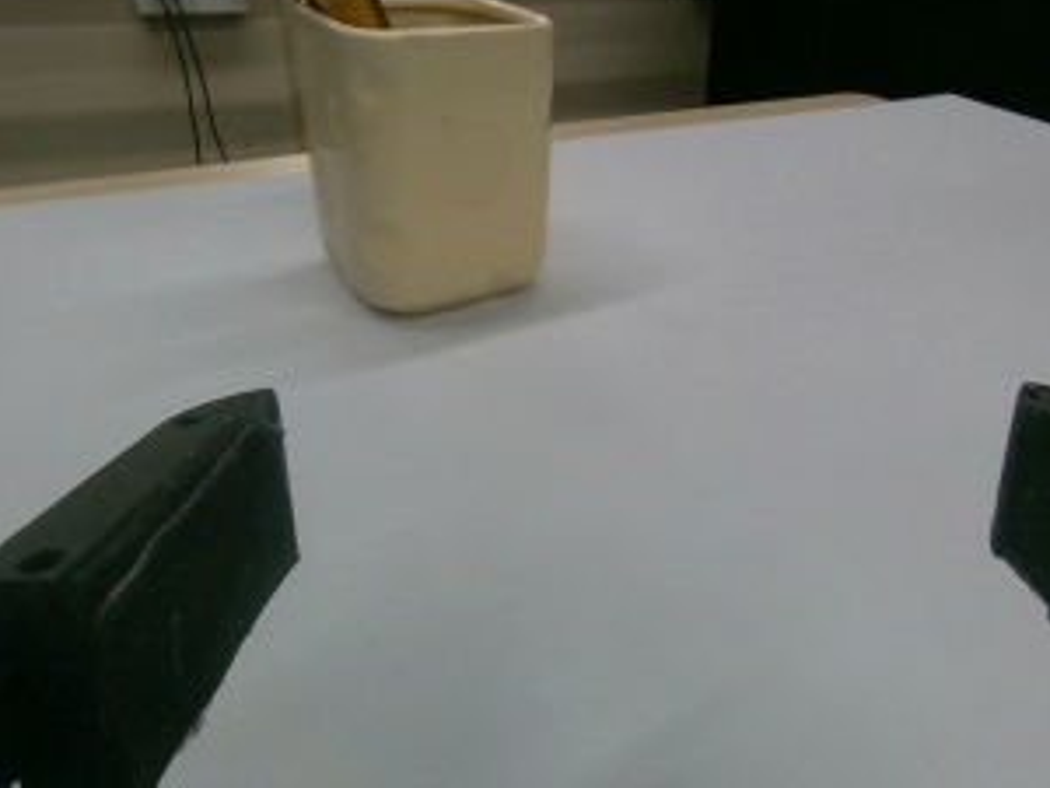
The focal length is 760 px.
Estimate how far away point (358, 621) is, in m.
0.18
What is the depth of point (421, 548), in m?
0.21
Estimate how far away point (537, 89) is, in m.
0.28
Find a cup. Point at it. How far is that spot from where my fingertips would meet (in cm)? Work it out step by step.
Where the fingertips would meet: pixel (633, 418), depth ≈ 11.4 cm
Cup: pixel (425, 92), depth ≈ 25.8 cm
Ahead = object depth − fingertip depth = 25.8 − 11.4 = 14.4 cm
Right of the fingertips ≈ -5.8 cm
Down from the fingertips ≈ -10.1 cm
Straight-line distance = √(ahead² + right² + down²) = √(14.4² + (-5.8)² + (-10.1)²) = 18.5 cm
